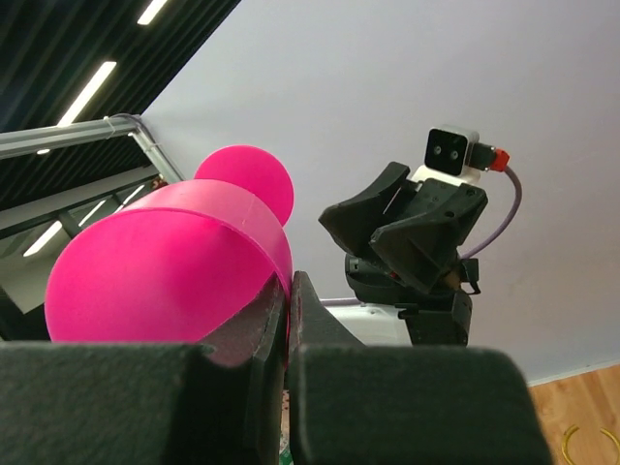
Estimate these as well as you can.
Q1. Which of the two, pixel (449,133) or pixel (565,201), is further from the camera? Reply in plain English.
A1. Pixel (565,201).

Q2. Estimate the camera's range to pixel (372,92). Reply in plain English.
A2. That's 27.1in.

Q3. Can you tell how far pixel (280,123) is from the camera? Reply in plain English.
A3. Pixel (280,123) sits about 30.3in away.

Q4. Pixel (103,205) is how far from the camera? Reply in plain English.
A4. Somewhere near 170.0in.

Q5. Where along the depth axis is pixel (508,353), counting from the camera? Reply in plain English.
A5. 31.4in.

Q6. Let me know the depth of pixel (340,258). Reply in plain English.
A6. Its depth is about 33.2in.

